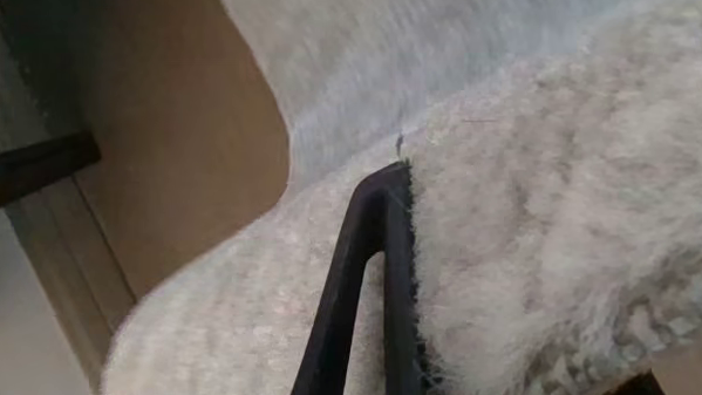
the point at (233, 171) observed depth: 50.8 cm
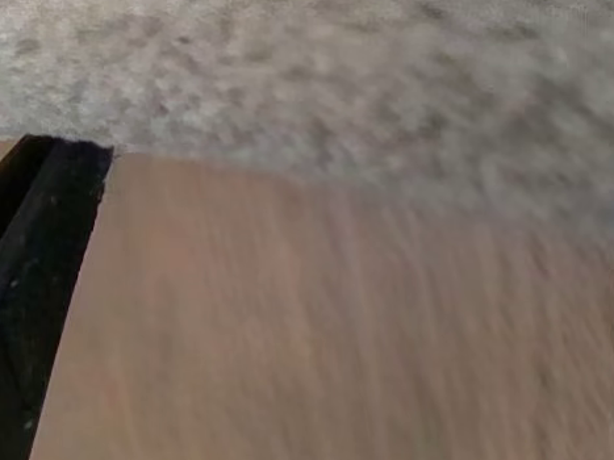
the point at (108, 394) observed depth: 27.5 cm
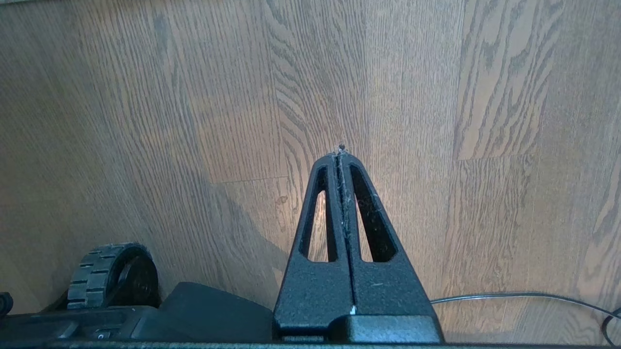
the point at (239, 248) observed depth: 53.1 cm
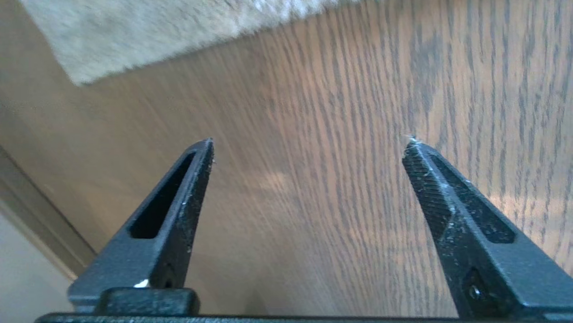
the point at (113, 220) observed depth: 53.3 cm
